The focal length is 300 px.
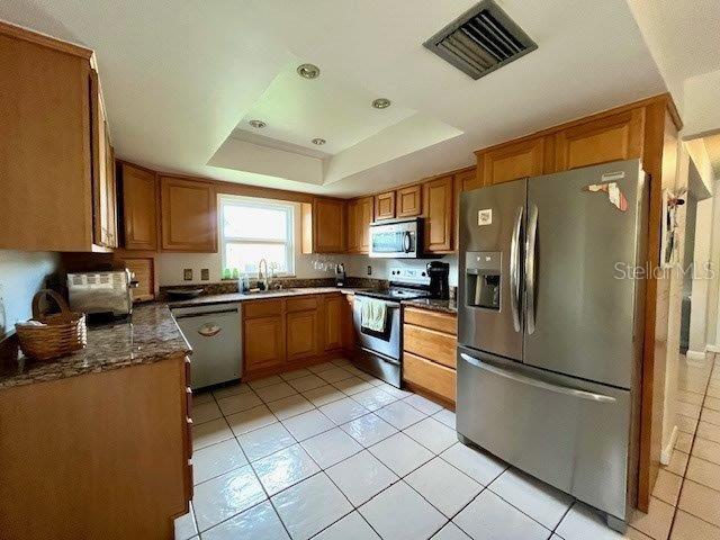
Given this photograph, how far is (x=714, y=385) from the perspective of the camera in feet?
10.1

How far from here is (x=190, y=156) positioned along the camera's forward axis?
8.21 ft

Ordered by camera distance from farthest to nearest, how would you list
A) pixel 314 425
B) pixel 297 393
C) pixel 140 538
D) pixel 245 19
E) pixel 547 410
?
pixel 297 393
pixel 314 425
pixel 547 410
pixel 140 538
pixel 245 19

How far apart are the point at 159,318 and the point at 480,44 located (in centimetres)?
244

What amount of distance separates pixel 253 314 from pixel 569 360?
271 cm

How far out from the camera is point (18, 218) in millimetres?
1116

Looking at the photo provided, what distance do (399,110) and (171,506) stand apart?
274 cm

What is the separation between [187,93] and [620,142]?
2.30 meters

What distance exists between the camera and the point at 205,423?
2387 millimetres

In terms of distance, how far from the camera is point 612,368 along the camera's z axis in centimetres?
145

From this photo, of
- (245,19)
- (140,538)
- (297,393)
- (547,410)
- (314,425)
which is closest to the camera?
(245,19)

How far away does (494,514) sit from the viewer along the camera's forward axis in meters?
1.55

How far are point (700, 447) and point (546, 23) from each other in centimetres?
289

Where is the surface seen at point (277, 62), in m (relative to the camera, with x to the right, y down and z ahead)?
(-0.37, -0.93, 1.34)

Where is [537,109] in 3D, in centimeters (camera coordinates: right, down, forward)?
(97, -88, 164)

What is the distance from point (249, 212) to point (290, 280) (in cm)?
101

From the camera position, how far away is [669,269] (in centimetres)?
177

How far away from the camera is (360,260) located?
4398mm

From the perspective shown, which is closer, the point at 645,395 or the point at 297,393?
the point at 645,395

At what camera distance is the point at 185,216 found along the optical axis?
3051mm

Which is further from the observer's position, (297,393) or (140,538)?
(297,393)

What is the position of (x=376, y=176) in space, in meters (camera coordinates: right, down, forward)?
(0.16, -0.95, 3.03)
